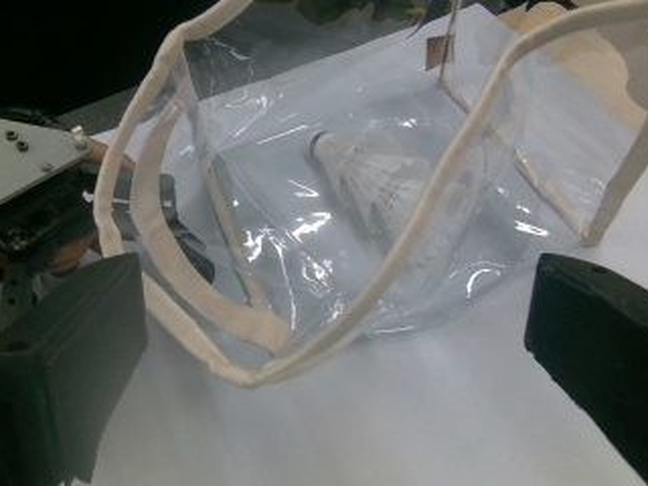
The surface at 298,379 lies at a distance from the surface at 403,466 of about eight centimetres.
The surface at 325,148 is at a depth of thirty-five centimetres.
The nearer to the camera, of the surface at 373,280 and the surface at 482,233, is the surface at 373,280.
The surface at 73,75 appears at a camera distance of one hundred twenty-seven centimetres.
